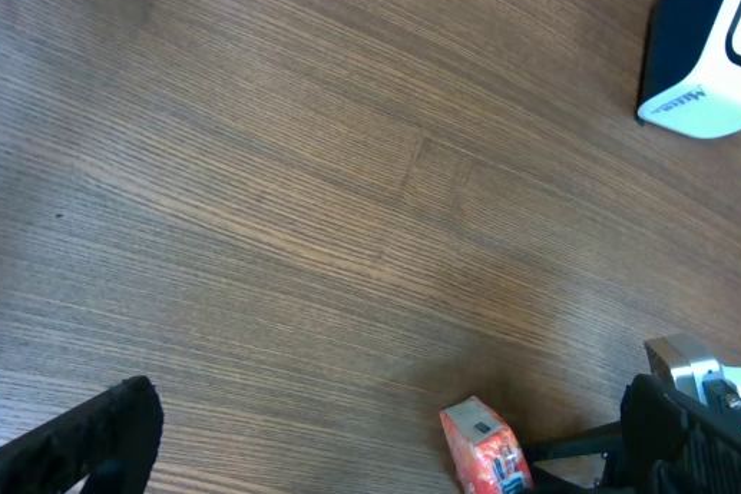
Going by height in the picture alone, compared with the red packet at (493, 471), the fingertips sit higher.
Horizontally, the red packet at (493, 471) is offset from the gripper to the right.
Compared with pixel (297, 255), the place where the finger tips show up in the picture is lower.
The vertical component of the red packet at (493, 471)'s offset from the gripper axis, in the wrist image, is 15.0cm down.
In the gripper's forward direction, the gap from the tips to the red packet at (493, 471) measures 9.7cm.
